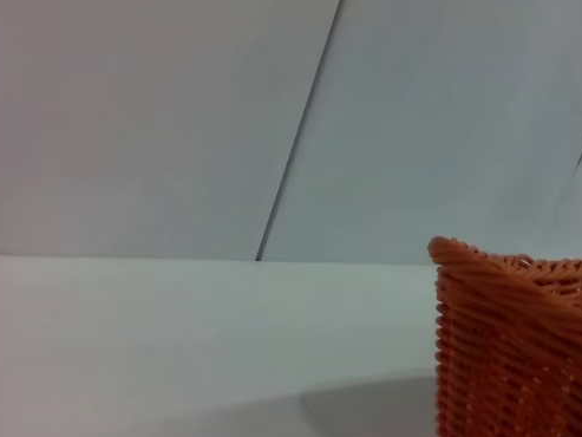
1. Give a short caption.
Woven basket on a white surface
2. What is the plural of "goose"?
Geese
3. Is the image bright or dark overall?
Fairly bright, with soft shadows
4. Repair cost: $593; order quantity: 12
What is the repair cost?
$593
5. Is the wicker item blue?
No, it's reddish-orange
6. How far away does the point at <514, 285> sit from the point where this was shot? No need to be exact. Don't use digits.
three hundred twenty-nine millimetres
